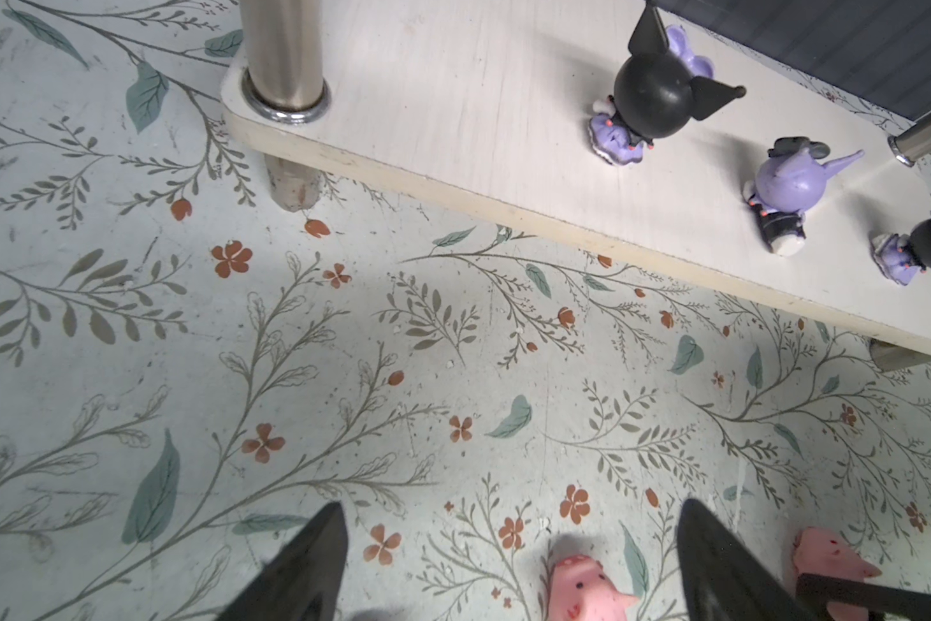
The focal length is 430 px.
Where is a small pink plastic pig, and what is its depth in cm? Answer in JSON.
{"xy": [589, 607], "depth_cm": 17.5}
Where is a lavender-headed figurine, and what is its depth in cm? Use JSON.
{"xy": [785, 190], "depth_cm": 23.3}
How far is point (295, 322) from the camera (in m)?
0.197
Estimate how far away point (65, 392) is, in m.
0.158
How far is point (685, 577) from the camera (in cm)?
9.1
